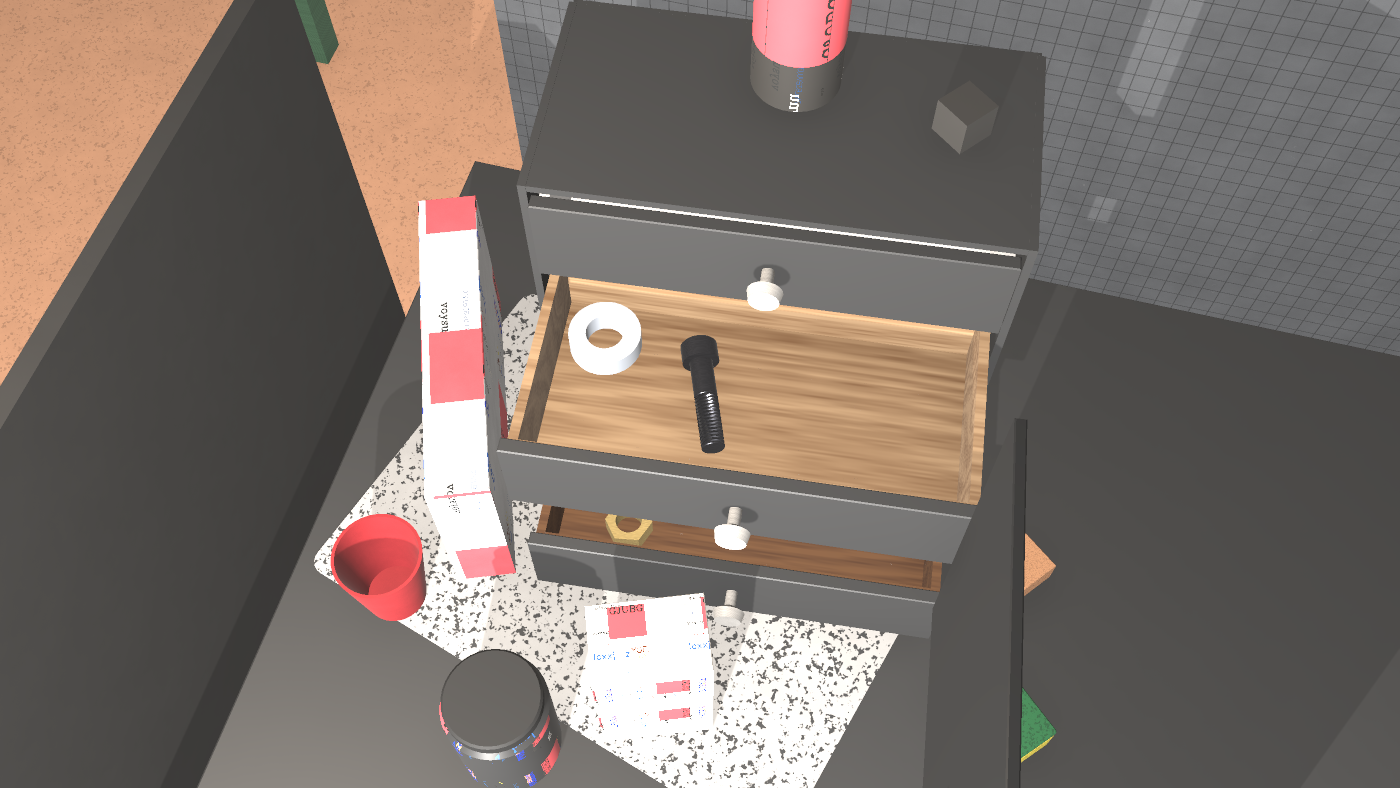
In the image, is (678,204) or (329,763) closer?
(678,204)

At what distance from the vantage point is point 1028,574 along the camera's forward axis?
1.222 meters

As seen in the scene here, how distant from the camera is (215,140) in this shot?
127.3cm

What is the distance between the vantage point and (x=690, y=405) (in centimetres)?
110.9

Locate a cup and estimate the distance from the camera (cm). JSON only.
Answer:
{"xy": [381, 565], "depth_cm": 124.2}

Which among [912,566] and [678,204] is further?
[912,566]

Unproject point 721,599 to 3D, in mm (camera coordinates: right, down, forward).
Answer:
(20, 186, 1207)

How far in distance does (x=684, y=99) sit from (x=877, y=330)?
256 millimetres

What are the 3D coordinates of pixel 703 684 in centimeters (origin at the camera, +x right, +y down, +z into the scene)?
(0.3, 23.2, 106.3)

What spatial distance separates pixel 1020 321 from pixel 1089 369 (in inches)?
3.40

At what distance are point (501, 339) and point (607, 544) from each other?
0.300 meters

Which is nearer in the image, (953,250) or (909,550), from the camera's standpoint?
(953,250)

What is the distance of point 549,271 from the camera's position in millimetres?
1056

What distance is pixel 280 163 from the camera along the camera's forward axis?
141.1cm

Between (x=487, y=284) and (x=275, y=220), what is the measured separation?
30.9 centimetres

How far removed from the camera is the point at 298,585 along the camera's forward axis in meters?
1.247

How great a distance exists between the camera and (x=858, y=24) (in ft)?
4.475

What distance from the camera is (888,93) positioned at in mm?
1029
